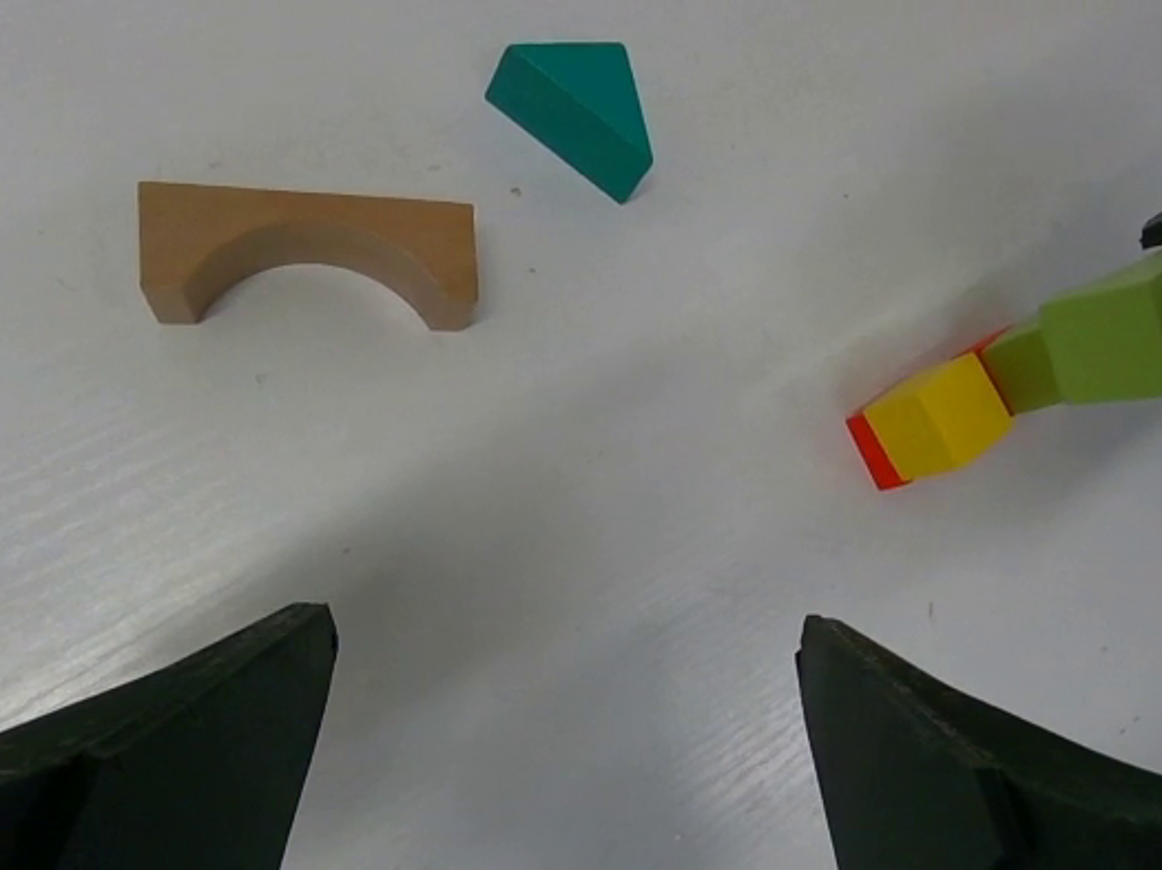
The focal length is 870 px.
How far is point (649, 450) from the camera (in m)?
0.248
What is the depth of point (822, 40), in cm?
28.2
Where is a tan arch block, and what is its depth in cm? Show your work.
Position in the image: (204, 235)
Opposite edges: (141, 251), (475, 260)
Size in pixels = sqrt((475 - 141)^2 + (260 - 251)^2) = 334 px
Physical size ≈ 7.4 cm
Distance = focal length * physical size / size in pixels = 870 * 7.4 / 334 = 19.3 cm
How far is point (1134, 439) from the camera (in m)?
0.310
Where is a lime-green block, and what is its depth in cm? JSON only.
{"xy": [1134, 335], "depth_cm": 18.0}
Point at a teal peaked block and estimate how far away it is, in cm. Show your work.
Position in the image: (567, 91)
Opposite edges: (519, 45), (650, 147)
Size in pixels = sqrt((650 - 519)^2 + (147 - 45)^2) = 166 px
Physical size ≈ 4.2 cm
Distance = focal length * physical size / size in pixels = 870 * 4.2 / 166 = 22.0 cm
